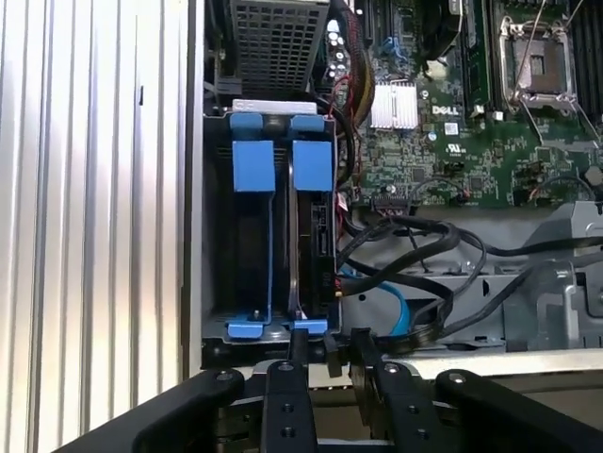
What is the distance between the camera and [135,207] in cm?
32.4

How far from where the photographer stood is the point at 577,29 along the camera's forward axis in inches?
14.98

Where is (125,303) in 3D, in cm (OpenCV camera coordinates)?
(-14.7, 6.0, 31.2)

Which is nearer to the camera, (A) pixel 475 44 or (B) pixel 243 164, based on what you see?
(B) pixel 243 164

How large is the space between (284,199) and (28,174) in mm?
249

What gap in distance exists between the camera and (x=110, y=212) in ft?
1.050

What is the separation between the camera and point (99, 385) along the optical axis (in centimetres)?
30.0

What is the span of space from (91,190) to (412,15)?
340 mm

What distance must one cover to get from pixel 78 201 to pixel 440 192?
1.058ft

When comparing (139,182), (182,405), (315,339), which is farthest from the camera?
(139,182)

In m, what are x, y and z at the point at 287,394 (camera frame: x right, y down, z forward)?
(-0.003, 0.044, 0.100)

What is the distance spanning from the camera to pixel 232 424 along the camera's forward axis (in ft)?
0.343

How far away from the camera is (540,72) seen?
37.2 centimetres

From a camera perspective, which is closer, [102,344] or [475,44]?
[102,344]

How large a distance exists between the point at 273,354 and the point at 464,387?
9.7 centimetres

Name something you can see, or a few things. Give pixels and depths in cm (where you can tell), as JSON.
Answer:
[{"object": "blue disk wire", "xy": [404, 316]}, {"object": "empty blue carrier", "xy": [252, 166], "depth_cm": 18.9}]

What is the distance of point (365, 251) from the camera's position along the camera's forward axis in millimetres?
338

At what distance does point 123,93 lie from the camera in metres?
0.335
